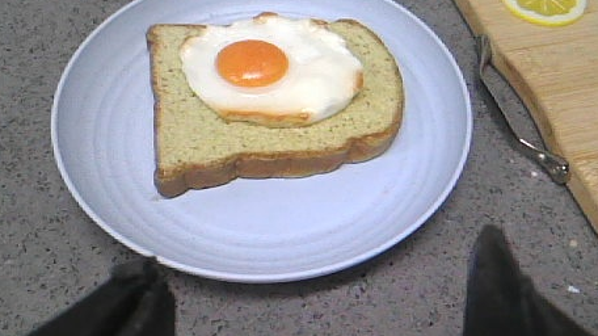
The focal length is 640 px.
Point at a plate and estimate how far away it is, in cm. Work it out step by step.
Position in the image: (274, 230)
Edge pixels: (51, 125), (471, 125)
Size in the image = 471 − 51 = 420 px
Physical size ≈ 21.9 cm
Distance = focal length × physical size / size in the image = 640 × 21.9 / 420 = 33.4 cm
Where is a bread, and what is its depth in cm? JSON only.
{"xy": [202, 151], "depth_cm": 33.7}
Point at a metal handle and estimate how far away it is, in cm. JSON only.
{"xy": [551, 162], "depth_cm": 35.8}
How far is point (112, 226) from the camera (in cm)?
30.1
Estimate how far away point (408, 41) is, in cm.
39.6
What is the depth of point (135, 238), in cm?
30.3
